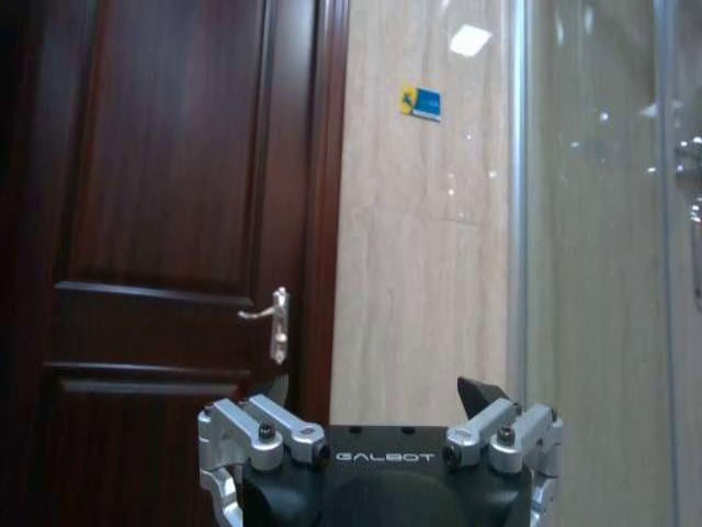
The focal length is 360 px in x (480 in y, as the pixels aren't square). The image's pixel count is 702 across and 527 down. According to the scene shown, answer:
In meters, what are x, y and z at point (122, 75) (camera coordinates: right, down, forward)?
(-0.584, -0.364, 0.892)

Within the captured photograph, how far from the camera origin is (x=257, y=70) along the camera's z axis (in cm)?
97.9

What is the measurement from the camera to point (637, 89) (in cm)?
74.3

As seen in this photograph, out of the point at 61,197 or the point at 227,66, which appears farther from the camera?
the point at 227,66

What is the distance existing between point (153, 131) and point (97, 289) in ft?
1.05

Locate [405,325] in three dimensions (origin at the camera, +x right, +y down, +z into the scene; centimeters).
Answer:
(13.3, 11.3, 93.3)

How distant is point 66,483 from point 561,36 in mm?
1517

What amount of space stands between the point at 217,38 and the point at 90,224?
48.0 cm

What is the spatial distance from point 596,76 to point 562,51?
0.16 metres

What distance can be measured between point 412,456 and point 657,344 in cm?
76.0

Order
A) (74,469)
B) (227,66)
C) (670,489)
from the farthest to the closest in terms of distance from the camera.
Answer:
(227,66), (74,469), (670,489)

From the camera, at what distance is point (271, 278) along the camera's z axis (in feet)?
3.11

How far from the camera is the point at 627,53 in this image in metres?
0.78

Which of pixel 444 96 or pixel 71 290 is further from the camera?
pixel 444 96

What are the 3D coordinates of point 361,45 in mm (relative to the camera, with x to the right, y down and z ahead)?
(20, -458, 975)

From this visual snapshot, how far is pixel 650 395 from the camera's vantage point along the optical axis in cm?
66.2

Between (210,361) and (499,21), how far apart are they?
1.12 meters

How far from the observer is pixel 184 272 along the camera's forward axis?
0.90m

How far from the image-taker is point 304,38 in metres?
1.01

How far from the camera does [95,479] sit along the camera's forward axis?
817mm

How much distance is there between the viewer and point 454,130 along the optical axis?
1.02 metres

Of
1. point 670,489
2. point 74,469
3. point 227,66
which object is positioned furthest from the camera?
point 227,66
